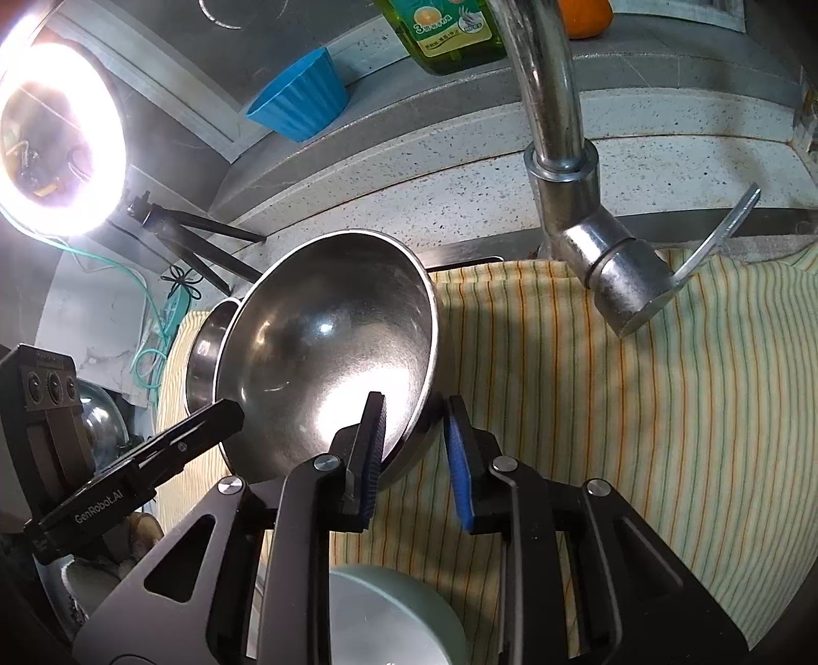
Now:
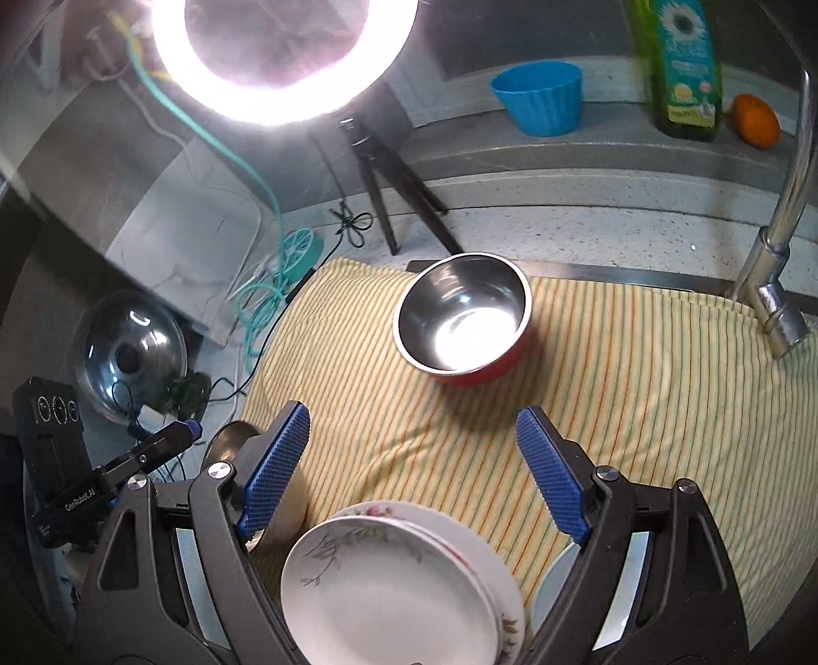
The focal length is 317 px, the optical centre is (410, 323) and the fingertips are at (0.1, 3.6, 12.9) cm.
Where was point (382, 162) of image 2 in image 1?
[168, 231]
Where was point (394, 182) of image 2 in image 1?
[186, 244]
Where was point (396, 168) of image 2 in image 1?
[181, 231]
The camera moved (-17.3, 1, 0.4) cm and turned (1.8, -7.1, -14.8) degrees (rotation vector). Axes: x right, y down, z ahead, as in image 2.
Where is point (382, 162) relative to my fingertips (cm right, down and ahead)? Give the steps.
Same point in image 1: (168, 231)
Lens distortion: too large to triangulate
Depth by eye ≈ 29.4 cm
Right of the camera ≈ -2.8 cm
Down from the camera ≈ -16.5 cm
From the fingertips = (right, down, depth) - fingertips = (-2.8, -16.5, 29.4) - (0.1, 3.6, 12.9) = (-2.9, -20.1, 16.5) cm
Would closing now pinch that exact spot? no
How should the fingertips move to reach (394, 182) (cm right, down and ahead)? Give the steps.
Same point in image 1: (186, 244)
Lens distortion: too large to triangulate
Depth by eye ≈ 31.0 cm
Right of the camera ≈ -1.7 cm
Down from the camera ≈ -14.8 cm
From the fingertips = (right, down, depth) - fingertips = (-1.7, -14.8, 31.0) - (0.1, 3.6, 12.9) = (-1.8, -18.4, 18.1) cm
Would closing now pinch that exact spot? no
